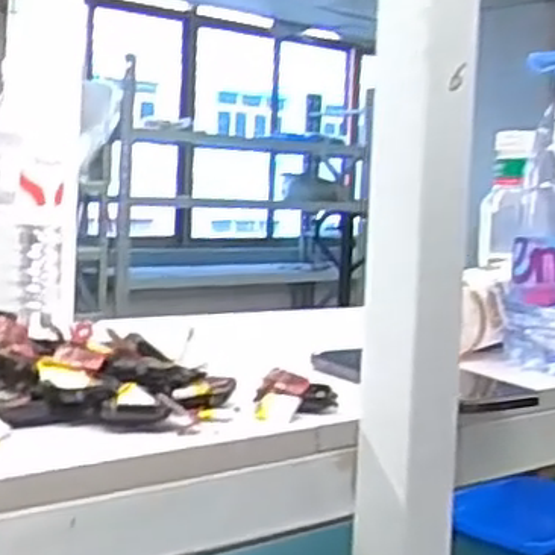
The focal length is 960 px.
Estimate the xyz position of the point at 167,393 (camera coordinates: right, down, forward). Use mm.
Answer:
(-61, 64, 530)

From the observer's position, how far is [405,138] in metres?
0.518

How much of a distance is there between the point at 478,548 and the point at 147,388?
3.587 ft

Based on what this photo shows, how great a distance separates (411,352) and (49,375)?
19.4cm

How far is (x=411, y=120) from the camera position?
51.4 centimetres

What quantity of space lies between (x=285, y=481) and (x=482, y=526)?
3.788ft

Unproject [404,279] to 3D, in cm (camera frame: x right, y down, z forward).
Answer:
(6.8, 0.1, 52.2)

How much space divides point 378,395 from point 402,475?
4.5 centimetres

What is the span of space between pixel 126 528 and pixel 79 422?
77 mm

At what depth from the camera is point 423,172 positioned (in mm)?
510

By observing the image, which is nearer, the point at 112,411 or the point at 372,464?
the point at 112,411

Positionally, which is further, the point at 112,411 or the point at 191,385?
the point at 191,385

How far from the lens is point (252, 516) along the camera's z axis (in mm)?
512

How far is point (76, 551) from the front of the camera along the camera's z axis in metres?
0.441

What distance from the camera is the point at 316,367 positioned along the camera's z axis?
69.1 centimetres

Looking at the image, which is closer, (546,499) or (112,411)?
(112,411)

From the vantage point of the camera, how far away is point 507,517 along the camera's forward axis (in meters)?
1.603

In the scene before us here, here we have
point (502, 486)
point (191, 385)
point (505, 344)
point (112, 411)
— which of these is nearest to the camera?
point (112, 411)

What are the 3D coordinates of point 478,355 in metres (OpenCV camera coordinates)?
(0.162, 0.063, 0.786)

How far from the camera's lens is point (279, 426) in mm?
524

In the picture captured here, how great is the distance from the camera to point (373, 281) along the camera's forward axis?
0.540 meters

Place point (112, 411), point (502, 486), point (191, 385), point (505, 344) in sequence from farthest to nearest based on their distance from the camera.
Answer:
1. point (502, 486)
2. point (505, 344)
3. point (191, 385)
4. point (112, 411)

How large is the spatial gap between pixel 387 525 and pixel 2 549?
0.214 metres
